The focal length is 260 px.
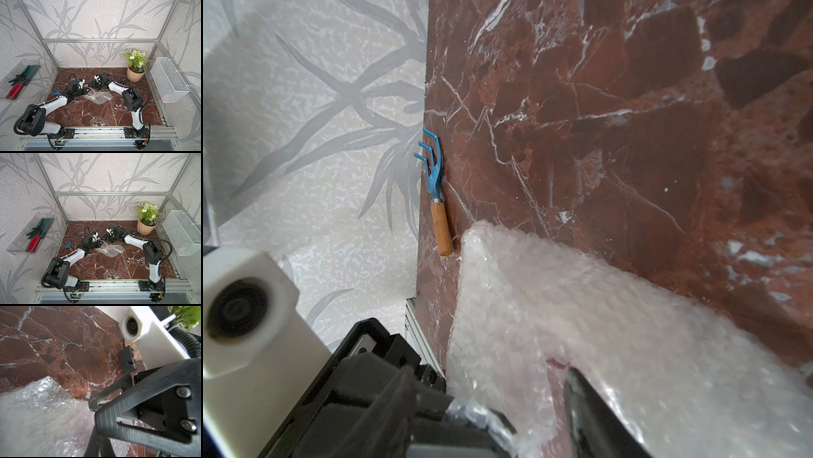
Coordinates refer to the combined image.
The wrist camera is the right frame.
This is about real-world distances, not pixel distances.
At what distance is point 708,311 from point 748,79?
10.9 centimetres

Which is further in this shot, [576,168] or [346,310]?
[346,310]

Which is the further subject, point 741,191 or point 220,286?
point 741,191

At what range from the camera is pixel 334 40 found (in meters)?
0.412

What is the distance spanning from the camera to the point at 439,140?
420 millimetres

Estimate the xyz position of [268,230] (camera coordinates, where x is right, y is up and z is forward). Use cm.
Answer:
(-44.6, -0.3, 44.1)

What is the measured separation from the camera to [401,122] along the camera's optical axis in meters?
0.511

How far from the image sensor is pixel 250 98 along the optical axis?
37.5 centimetres

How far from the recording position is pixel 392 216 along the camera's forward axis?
0.560 metres

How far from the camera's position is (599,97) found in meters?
0.192

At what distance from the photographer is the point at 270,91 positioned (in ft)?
1.264

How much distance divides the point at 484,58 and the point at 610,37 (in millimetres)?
168

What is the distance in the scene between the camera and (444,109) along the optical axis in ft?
1.313

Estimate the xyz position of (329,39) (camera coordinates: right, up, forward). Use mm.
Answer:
(-301, 297, 408)

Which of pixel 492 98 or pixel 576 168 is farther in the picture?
pixel 492 98

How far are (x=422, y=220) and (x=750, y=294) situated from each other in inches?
18.96

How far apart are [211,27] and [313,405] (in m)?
0.527
